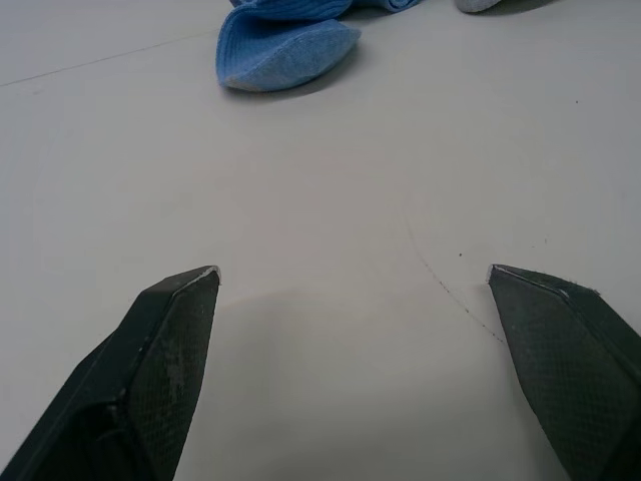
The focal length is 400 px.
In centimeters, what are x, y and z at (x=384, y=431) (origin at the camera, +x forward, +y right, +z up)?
(8.9, 1.5, -4.4)

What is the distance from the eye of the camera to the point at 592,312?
0.222 feet

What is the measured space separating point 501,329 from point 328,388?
0.152ft

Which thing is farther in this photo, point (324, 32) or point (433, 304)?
point (324, 32)

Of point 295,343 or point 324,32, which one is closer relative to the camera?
point 295,343

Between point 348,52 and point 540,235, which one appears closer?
point 540,235

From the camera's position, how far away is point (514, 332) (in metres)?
0.091

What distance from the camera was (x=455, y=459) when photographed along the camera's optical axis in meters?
0.083

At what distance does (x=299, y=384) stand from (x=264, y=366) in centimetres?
1.1

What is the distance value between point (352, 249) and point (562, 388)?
70 mm

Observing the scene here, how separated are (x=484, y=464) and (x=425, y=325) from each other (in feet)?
0.113

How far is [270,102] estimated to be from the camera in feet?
0.661

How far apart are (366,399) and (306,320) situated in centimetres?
2.8

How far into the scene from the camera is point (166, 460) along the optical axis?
0.067 metres

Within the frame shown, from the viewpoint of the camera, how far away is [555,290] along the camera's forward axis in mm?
74

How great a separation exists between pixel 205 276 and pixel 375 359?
1.86 inches

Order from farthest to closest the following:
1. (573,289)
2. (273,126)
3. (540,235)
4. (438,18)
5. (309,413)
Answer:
1. (438,18)
2. (273,126)
3. (540,235)
4. (309,413)
5. (573,289)

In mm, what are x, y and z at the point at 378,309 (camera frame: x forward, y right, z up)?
(111, 16, -20)

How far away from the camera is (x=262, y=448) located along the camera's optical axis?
0.285ft

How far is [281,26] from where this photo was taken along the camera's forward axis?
0.249 metres

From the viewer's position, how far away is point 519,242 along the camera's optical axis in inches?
4.56

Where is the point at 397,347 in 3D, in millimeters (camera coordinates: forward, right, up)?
(102, 20, -28)

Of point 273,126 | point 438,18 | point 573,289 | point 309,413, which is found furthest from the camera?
point 438,18
